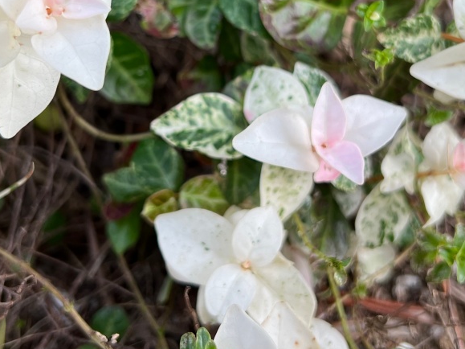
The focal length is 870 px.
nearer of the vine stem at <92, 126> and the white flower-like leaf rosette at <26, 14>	The white flower-like leaf rosette
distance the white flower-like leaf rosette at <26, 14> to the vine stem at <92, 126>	0.10 meters
